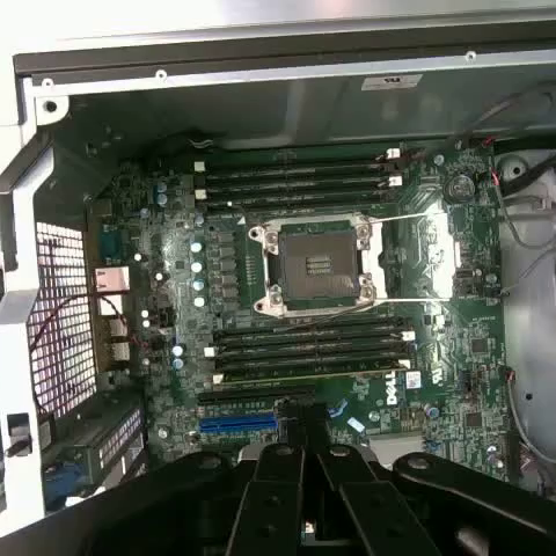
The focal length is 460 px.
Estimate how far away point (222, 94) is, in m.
0.245
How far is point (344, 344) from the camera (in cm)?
35.1
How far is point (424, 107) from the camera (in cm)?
28.2
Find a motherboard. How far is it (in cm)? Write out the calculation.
Pixel: (326, 275)
Opposite edges: (95, 324), (502, 309)
Size in the image = √((502 - 95)² + (324 - 309)²) = 407 px
Real size ≈ 30.5 cm
Depth = focal length · real size / size in the image = 460 · 30.5 / 407 = 34.5 cm
